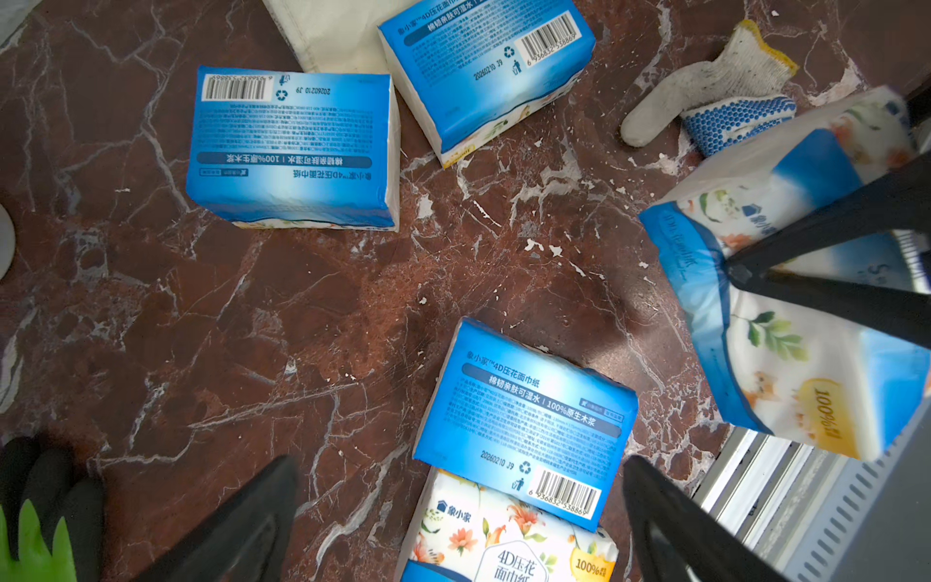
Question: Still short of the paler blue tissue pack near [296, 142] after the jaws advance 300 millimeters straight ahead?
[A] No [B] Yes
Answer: A

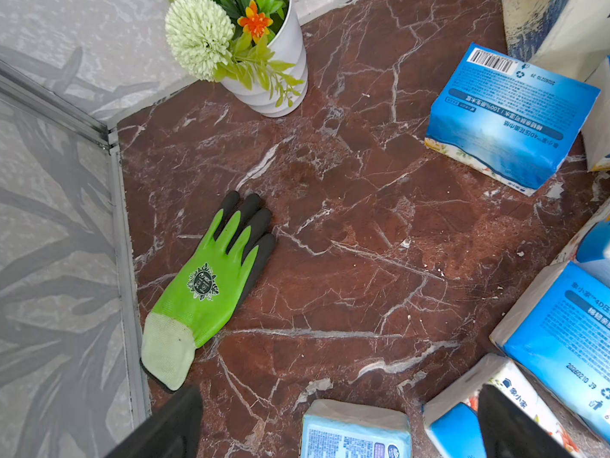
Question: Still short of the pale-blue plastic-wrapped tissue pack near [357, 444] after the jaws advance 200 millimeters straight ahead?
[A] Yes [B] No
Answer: B

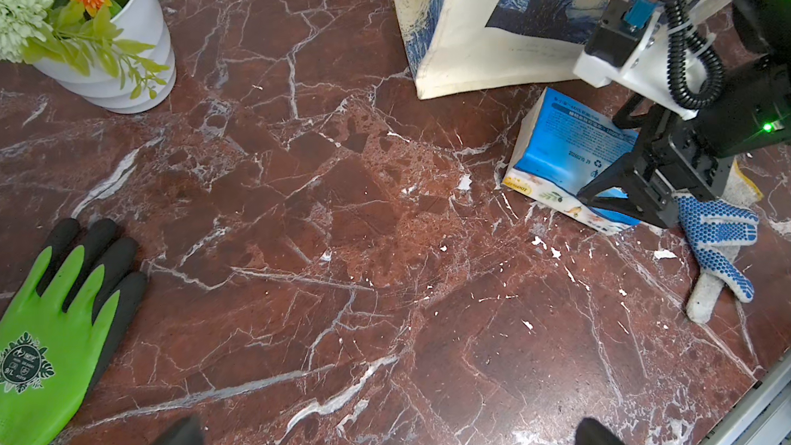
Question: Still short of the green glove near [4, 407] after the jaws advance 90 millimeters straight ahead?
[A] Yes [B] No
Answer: A

